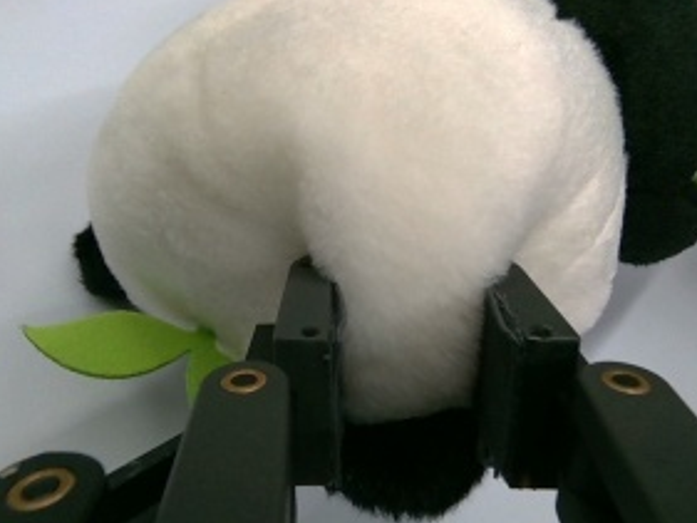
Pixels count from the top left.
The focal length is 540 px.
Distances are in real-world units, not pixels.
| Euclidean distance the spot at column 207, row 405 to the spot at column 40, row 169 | 5.9 inches |
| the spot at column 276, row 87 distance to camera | 3.4 inches |
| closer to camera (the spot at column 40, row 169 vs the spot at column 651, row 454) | the spot at column 651, row 454 |
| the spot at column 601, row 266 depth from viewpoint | 4.3 inches |
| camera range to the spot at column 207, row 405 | 2.6 inches |
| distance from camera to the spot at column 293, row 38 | 3.6 inches |
